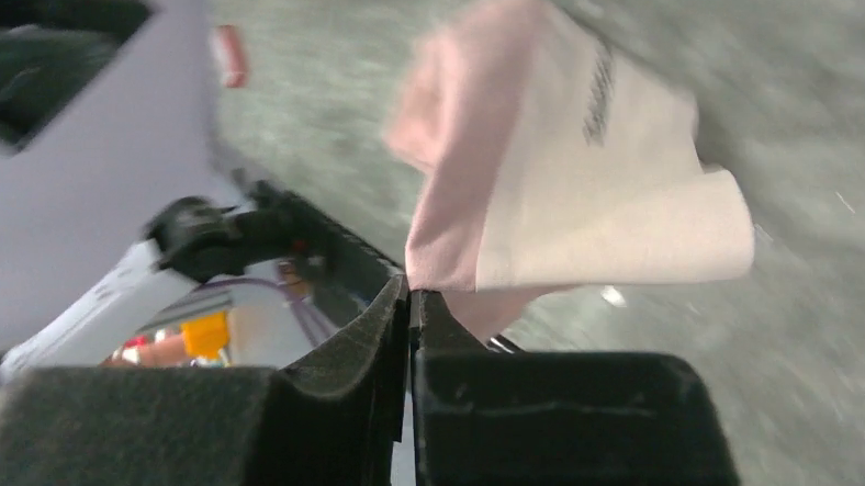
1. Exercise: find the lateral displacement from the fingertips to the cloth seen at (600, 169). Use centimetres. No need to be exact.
9 cm right, more or less.
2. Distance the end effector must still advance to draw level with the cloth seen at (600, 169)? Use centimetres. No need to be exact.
9 cm along the approach axis.
